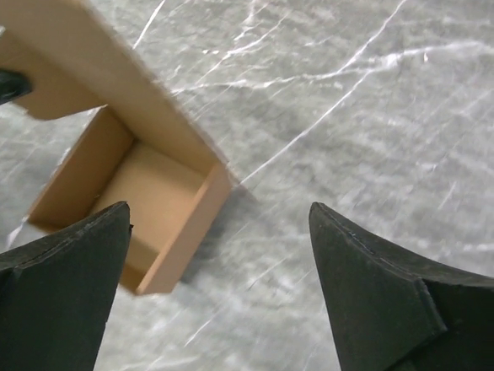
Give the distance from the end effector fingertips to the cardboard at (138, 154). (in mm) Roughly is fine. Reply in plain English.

177mm away.

